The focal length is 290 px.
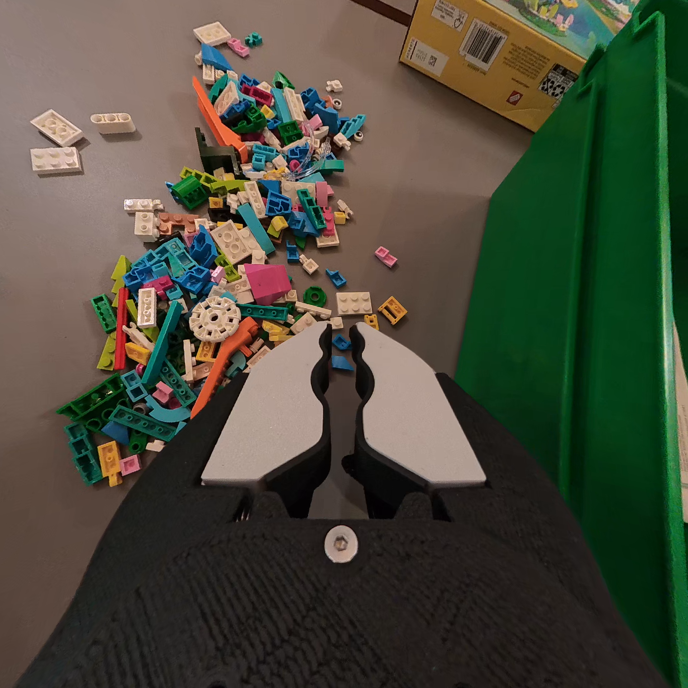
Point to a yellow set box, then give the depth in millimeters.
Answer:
(495, 48), 246 millimeters

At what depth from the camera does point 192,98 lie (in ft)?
0.719

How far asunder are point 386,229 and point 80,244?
202 millimetres

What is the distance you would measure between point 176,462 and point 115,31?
33.5 centimetres

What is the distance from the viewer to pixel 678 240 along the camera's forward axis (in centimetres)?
24.5

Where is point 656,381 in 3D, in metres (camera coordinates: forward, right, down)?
(0.078, 0.084, 0.010)

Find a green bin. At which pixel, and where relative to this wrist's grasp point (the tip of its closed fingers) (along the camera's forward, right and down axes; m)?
(558, 297), offset (-0.021, 0.092, -0.012)

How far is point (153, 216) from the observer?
18.1 cm

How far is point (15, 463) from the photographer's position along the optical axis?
0.144 meters

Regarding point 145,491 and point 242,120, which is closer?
point 145,491

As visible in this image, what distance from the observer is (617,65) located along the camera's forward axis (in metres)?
0.146

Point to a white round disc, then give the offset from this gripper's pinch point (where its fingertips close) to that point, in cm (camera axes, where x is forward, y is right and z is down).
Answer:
(214, 318), offset (2.4, -7.5, -0.7)

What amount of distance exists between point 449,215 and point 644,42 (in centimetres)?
12.5

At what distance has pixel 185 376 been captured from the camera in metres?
0.163

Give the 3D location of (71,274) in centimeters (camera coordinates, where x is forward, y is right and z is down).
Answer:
(17.1, -16.2, -4.1)

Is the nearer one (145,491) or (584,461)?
(145,491)

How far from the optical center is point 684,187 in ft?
0.688

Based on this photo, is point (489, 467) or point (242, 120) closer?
point (489, 467)

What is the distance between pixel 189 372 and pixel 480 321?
0.181 meters

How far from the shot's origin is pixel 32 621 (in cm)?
13.1
